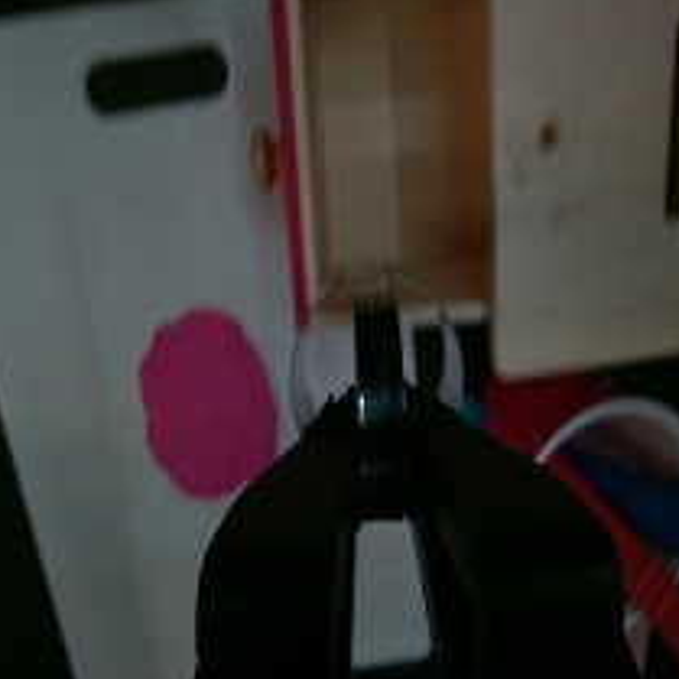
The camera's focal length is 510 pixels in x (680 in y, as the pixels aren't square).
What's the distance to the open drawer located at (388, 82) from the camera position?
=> 11.4 inches
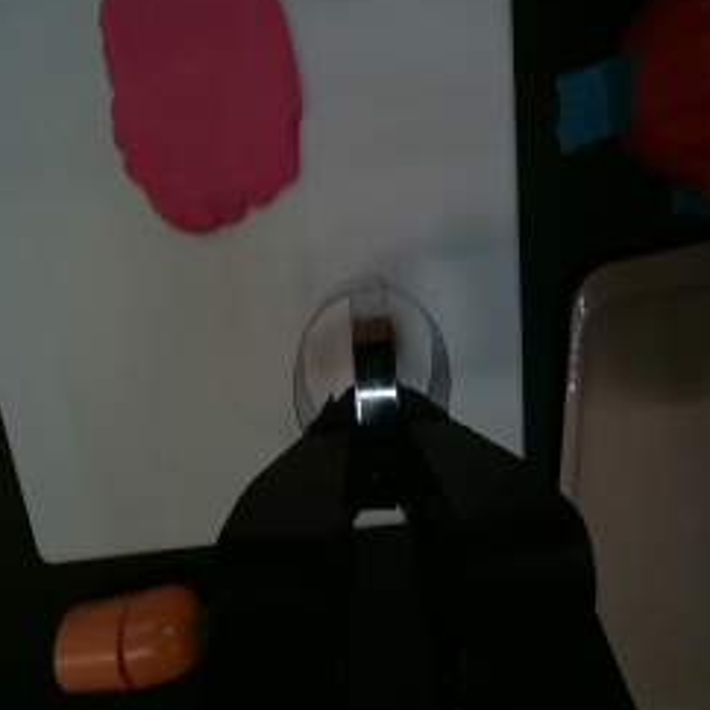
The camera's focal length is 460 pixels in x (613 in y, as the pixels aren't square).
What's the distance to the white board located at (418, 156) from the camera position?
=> 8.1 inches
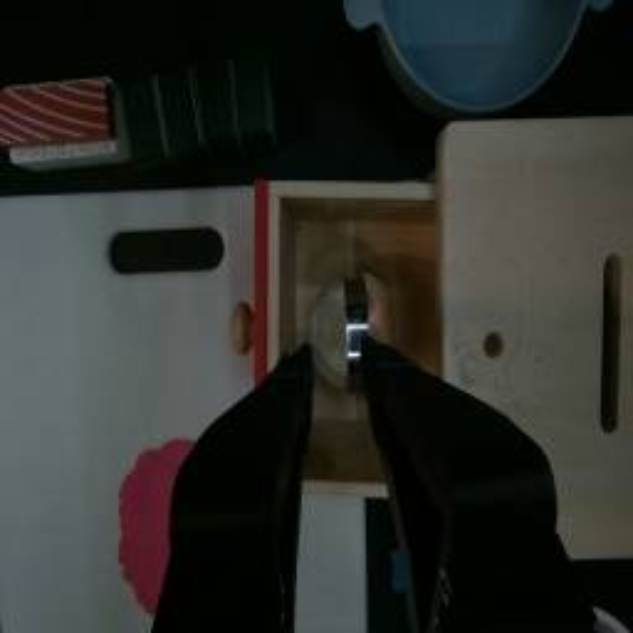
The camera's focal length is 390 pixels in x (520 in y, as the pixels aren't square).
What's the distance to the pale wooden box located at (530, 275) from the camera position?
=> 6.4 inches
